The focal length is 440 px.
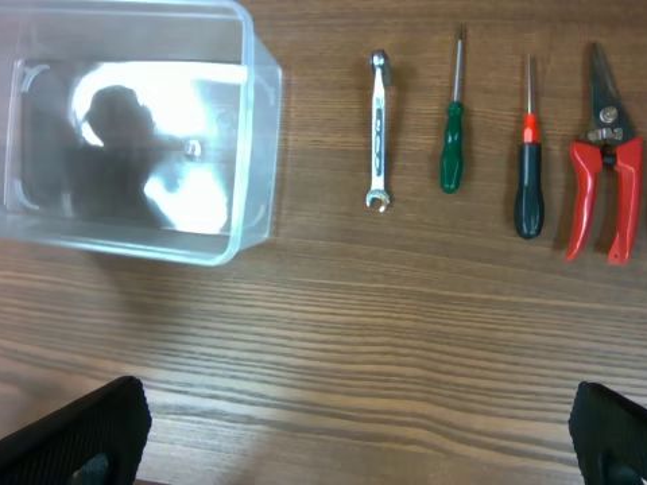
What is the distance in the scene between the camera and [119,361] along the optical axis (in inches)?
18.20

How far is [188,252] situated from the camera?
0.426m

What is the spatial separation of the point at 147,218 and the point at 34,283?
0.153 meters

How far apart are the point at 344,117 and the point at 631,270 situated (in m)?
0.271

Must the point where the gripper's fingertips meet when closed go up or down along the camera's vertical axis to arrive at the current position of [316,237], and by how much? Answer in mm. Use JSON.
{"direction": "up", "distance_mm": 39}

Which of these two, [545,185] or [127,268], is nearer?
[545,185]

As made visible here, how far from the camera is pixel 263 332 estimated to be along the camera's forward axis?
41.9 centimetres

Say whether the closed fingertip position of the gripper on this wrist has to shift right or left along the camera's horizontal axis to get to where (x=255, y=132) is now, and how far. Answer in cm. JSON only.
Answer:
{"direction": "left", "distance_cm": 5.8}

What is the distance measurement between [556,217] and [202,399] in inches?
14.48

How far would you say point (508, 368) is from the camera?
0.362 m

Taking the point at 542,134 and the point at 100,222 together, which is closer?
the point at 542,134

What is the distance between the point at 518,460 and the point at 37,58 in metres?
0.601

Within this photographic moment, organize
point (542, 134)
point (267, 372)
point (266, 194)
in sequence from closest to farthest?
point (542, 134)
point (266, 194)
point (267, 372)

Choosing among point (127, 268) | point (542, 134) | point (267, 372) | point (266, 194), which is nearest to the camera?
point (542, 134)

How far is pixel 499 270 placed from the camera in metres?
0.360

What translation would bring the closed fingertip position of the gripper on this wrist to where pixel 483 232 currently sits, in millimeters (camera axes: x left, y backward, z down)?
(-128, -267, -43)

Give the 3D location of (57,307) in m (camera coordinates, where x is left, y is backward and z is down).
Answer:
(0.276, -0.478, 0.068)

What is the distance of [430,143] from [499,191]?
7.1 cm

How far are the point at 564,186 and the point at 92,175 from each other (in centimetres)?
44.3

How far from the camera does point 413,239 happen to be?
1.237 feet

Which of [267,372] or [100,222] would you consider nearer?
[267,372]

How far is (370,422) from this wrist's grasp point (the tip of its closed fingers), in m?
0.332

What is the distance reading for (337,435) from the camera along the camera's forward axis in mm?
407

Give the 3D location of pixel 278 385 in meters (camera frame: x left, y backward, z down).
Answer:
(0.042, -0.419, 0.136)

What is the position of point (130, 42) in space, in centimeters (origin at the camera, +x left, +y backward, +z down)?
(18.3, -43.0, -19.1)

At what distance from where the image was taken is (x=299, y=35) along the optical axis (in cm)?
39.2

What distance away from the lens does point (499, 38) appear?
34.8 cm
